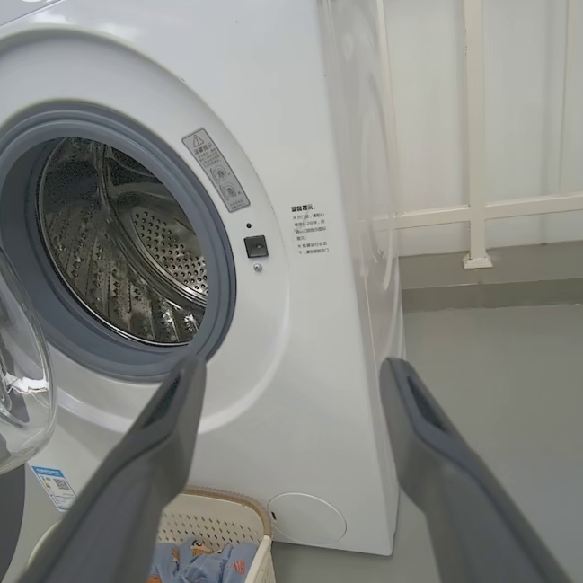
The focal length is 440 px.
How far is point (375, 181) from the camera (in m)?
0.53
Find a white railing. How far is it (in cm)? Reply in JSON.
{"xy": [453, 215], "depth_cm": 109.3}
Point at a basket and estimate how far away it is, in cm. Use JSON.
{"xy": [213, 516], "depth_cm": 58.3}
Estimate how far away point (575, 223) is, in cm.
113.2
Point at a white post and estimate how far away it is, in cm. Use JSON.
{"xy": [477, 260], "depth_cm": 112.4}
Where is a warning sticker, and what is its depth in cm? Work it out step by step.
Pixel: (197, 141)
Edge pixels: (193, 133), (241, 207)
Span in pixels = √((241 - 193)² + (207 - 133)²) = 88 px
Actual span ≈ 7.8 cm
Distance = focal length × actual span / span in pixels = 440 × 7.8 / 88 = 39.0 cm
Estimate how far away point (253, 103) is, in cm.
35.1
